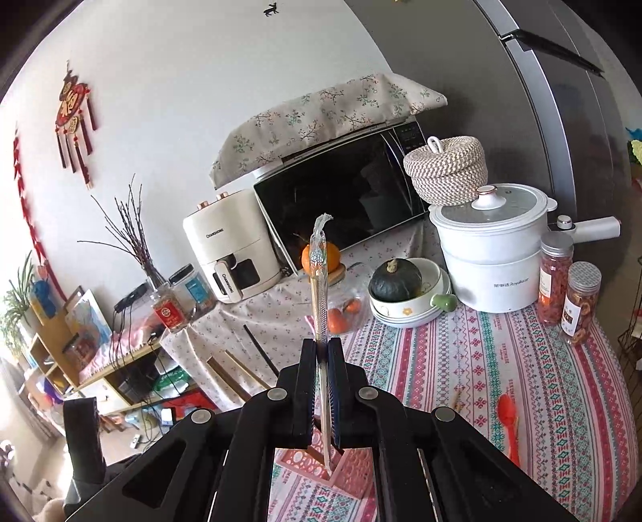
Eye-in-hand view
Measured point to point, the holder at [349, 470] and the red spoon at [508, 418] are 20.8 centimeters apart.
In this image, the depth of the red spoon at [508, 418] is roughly 21.1 centimeters.
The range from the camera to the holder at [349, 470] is 20.1 centimeters.
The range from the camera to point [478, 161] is 32.8 centimeters.
